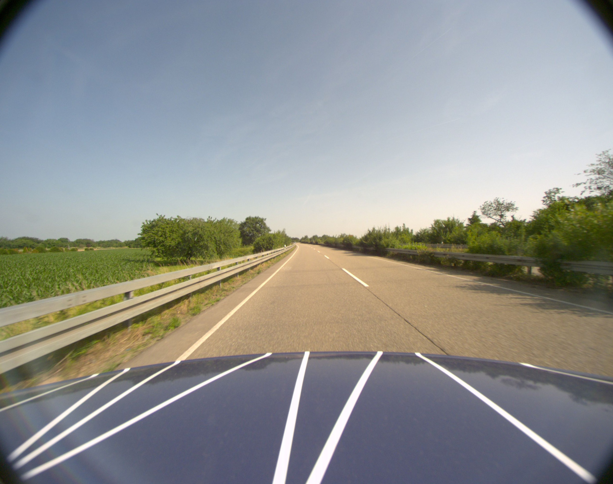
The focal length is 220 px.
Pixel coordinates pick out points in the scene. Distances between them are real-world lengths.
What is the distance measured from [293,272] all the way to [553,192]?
4069 cm

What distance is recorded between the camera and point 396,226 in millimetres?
56510

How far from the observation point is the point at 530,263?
6.98 m

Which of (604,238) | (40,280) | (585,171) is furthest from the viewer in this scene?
(585,171)

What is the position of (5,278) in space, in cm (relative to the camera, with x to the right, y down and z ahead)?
(-2499, 285, 1781)

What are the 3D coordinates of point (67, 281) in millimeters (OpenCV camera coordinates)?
(-19516, 3032, 17519)

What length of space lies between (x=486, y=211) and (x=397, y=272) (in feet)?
142

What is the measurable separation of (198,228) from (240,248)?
31.4m

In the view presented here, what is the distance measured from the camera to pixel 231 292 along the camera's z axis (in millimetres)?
7664

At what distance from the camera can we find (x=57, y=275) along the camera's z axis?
19.7 metres

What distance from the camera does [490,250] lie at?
28.1 ft

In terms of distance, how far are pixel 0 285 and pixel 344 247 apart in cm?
3819

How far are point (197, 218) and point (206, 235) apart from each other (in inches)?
352

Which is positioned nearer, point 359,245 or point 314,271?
point 314,271

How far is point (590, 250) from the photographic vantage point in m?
5.29

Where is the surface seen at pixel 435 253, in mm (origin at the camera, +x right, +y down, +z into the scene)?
(7164, 526, 12036)

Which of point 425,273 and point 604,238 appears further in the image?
point 425,273

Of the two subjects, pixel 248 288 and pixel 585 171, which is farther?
pixel 585 171

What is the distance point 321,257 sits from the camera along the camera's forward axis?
22.2 meters

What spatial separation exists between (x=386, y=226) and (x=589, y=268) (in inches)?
622

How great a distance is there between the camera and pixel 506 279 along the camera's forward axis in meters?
7.98

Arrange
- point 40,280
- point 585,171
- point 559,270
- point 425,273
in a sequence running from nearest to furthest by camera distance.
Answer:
point 559,270 → point 425,273 → point 40,280 → point 585,171

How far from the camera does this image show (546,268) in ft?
21.1
